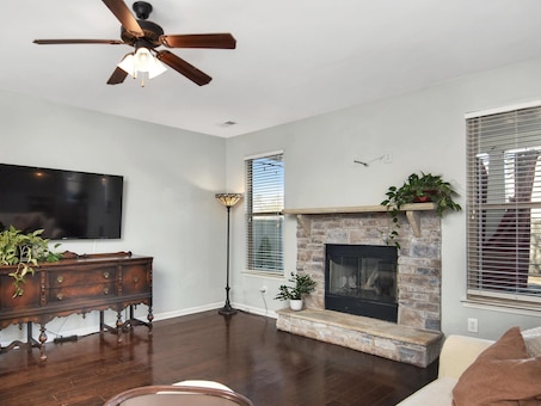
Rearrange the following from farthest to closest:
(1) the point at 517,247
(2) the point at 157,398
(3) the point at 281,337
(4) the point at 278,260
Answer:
1. (4) the point at 278,260
2. (3) the point at 281,337
3. (1) the point at 517,247
4. (2) the point at 157,398

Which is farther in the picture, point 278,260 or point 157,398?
point 278,260

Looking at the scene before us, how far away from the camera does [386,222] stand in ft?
14.2

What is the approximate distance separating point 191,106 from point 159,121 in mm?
805

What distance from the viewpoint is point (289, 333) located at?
453 centimetres

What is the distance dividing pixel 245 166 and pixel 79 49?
126 inches

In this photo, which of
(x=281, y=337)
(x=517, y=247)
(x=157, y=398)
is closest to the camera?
(x=157, y=398)

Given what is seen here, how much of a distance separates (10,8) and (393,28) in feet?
8.51

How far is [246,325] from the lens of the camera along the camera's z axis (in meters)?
4.90

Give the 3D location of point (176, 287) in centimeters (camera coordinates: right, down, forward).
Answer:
(-134, 119, 527)

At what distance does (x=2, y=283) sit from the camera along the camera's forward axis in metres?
3.30

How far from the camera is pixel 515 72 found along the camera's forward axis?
11.8ft

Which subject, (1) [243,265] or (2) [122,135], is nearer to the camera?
(2) [122,135]

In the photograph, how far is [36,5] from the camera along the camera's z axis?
2373 millimetres

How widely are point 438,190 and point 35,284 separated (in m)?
4.00

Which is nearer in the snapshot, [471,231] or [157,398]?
[157,398]

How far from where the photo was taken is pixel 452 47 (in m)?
3.22

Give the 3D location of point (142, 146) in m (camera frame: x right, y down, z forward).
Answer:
(-1.71, -0.75, 5.03)

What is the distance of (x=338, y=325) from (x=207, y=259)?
236cm

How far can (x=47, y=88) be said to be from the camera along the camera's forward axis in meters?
3.79

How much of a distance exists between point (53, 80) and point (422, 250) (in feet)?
13.2

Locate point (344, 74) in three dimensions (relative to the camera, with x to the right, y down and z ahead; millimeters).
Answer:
(676, -1192, 3705)

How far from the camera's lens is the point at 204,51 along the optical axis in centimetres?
307
